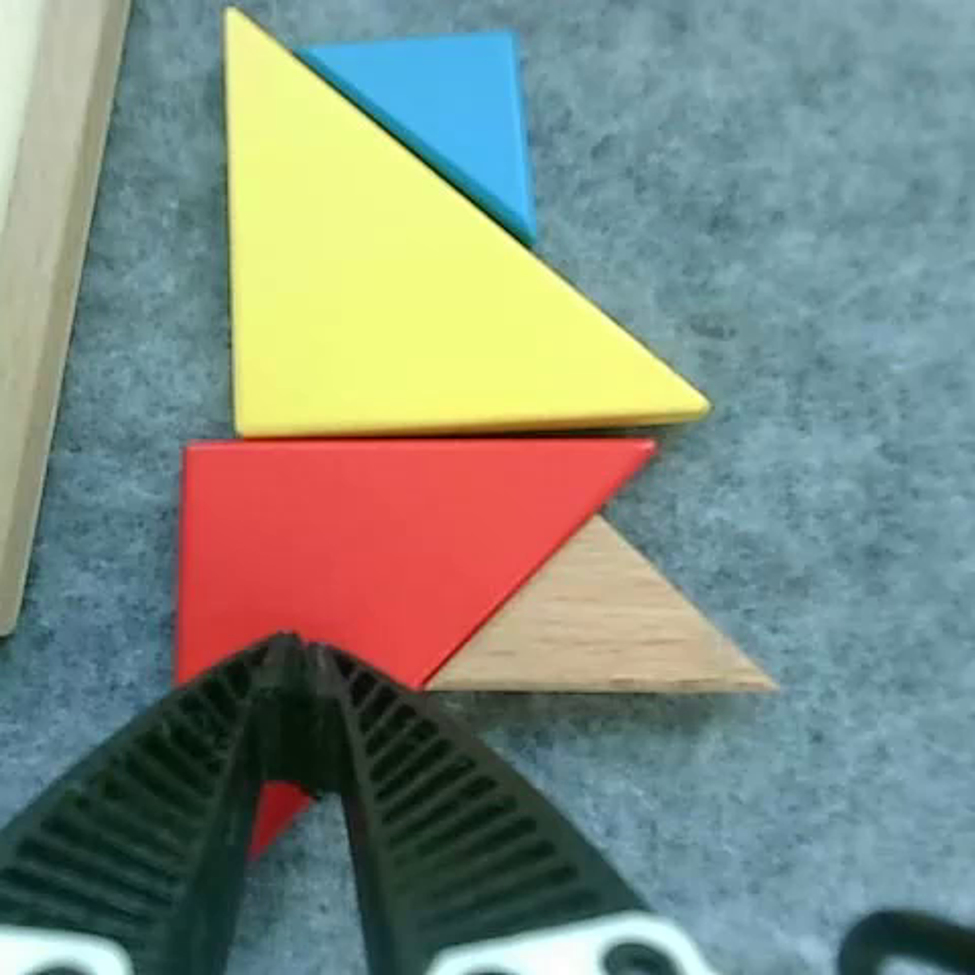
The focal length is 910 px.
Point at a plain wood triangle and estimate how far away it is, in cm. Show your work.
Location: (606, 630)
Endpoints: (602, 518), (602, 691)
Apparent size = 691 - 518 = 173 px
Real size ≈ 2.5 cm
Depth = focal length * real size / apparent size = 910 * 2.5 / 173 = 13.2 cm
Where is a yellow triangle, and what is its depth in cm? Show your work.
Location: (403, 305)
Endpoints: (278, 438), (473, 203)
Apparent size = sqrt((473 - 278)^2 + (438 - 203)^2) = 305 px
Real size ≈ 4.6 cm
Depth = focal length * real size / apparent size = 910 * 4.6 / 305 = 13.7 cm
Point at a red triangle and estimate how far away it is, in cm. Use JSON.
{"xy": [362, 539], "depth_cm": 13.2}
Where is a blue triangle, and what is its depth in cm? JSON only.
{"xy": [443, 102], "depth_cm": 14.2}
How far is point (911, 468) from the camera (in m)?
0.136
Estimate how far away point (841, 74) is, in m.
0.146
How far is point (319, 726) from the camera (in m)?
0.111
